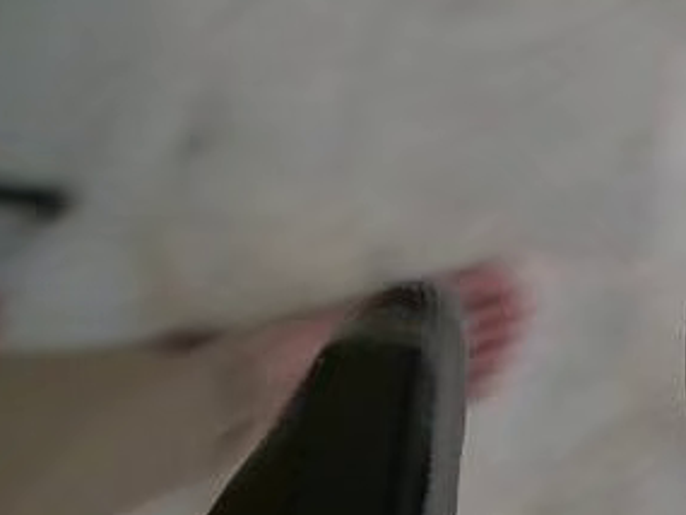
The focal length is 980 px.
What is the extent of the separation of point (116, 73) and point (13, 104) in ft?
0.332

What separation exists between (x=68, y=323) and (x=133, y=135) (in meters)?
0.166

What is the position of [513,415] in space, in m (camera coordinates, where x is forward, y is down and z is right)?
(0.682, 0.112, 0.121)

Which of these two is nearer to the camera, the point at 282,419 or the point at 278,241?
the point at 282,419

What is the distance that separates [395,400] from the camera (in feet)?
0.239

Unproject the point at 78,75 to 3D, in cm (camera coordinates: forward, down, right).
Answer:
(89.0, -15.8, -22.5)

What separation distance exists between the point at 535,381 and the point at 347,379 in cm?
62.8

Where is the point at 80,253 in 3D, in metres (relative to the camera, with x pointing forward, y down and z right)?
(0.870, -0.003, -0.217)

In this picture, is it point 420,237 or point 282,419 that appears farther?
point 420,237

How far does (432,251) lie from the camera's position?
2.487ft

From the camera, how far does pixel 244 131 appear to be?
32.60 inches

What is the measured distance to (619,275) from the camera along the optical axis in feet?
2.270

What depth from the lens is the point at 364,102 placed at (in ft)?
2.625

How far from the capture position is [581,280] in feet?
2.304

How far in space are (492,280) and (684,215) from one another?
0.497 feet

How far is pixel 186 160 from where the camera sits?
33.17 inches

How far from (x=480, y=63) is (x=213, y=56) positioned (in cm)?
22.8

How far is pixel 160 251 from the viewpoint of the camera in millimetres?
843

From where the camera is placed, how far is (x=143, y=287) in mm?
845

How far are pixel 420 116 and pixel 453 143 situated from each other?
0.036 meters
